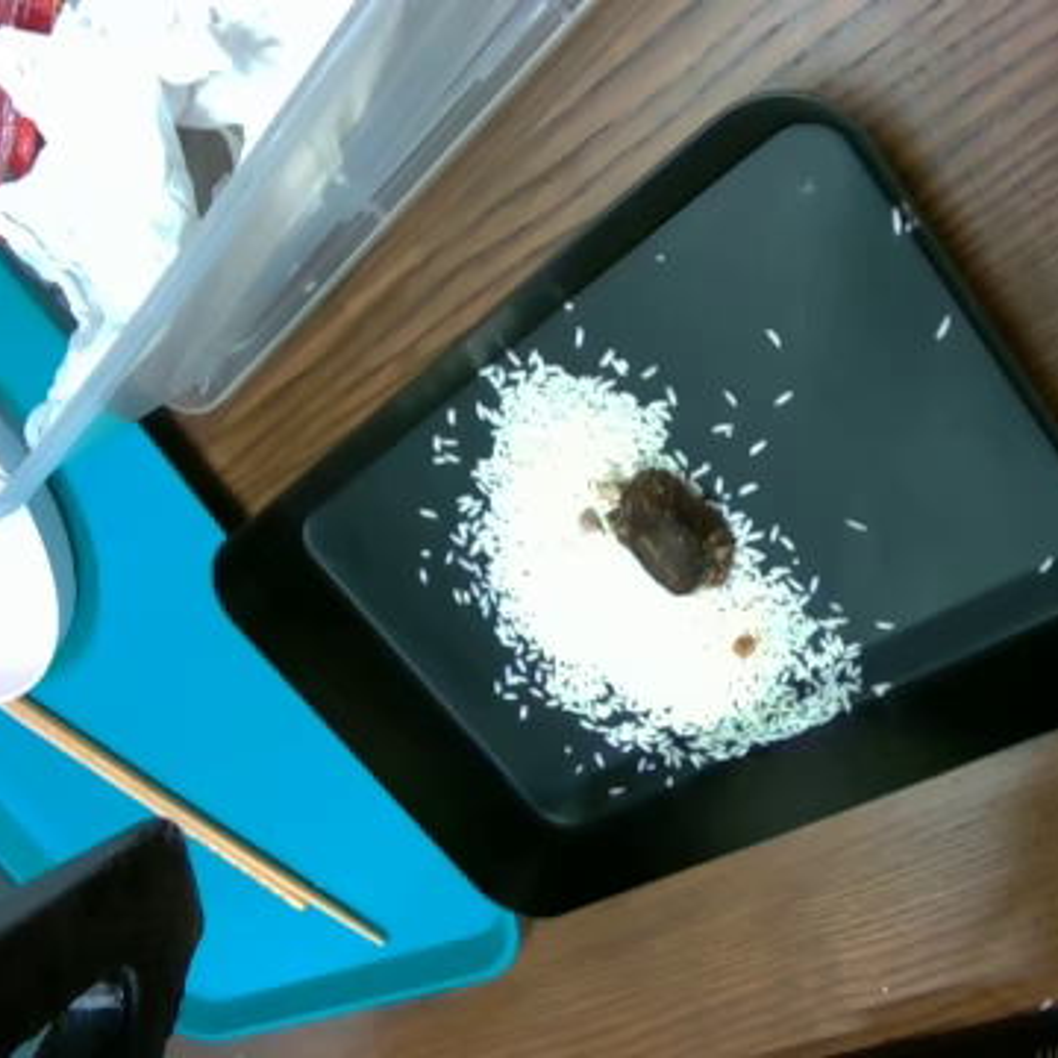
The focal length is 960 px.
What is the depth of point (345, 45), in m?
0.178
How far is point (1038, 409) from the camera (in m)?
0.263
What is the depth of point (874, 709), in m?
0.325
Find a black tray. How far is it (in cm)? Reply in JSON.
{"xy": [756, 245], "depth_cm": 26.9}
